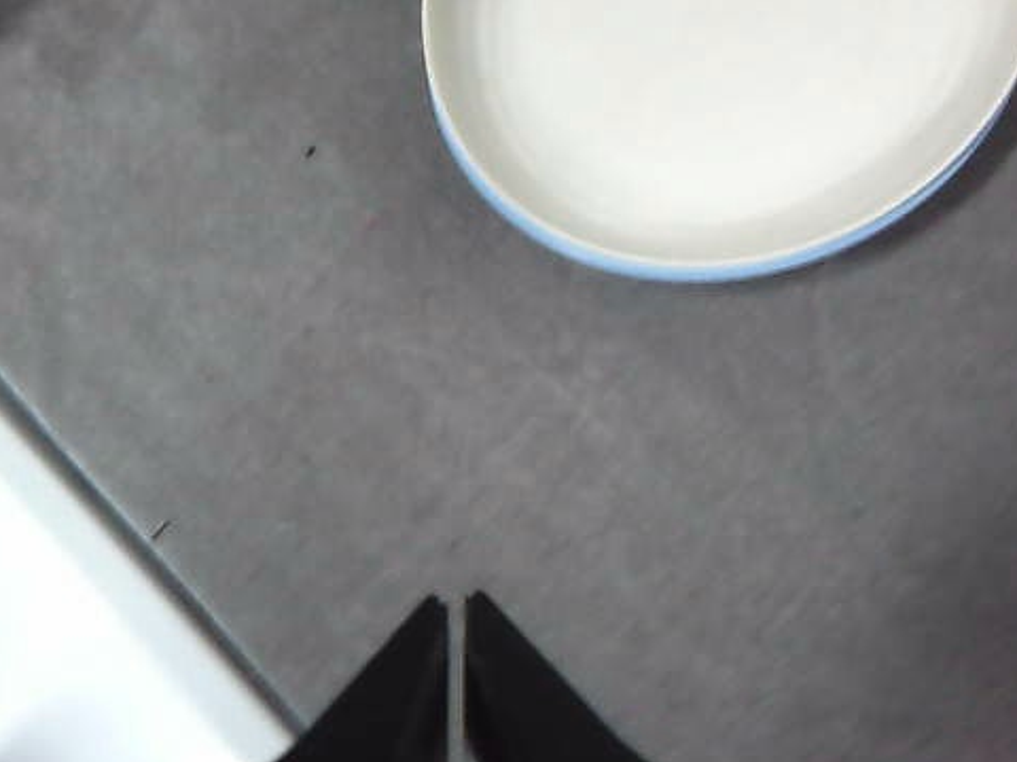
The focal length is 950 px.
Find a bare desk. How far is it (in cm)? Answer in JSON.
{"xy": [395, 379], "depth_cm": 35.0}
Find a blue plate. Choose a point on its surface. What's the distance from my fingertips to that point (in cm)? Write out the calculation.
Where the fingertips would meet: pixel (458, 626), depth ≈ 12.3 cm
Blue plate: pixel (689, 267), depth ≈ 30.8 cm
Forward = object depth − fingertip depth = 30.8 − 12.3 = 18.5 cm
Right of the fingertips ≈ 7.6 cm
Down from the fingertips ≈ -7.1 cm
Distance = √(forward² + right² + down²) = √(18.5² + 7.6² + (-7.1)²) = 21.2 cm
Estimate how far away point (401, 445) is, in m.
0.344
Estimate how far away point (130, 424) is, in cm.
37.2
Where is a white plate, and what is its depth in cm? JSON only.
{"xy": [742, 64], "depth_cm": 33.7}
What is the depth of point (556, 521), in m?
0.324
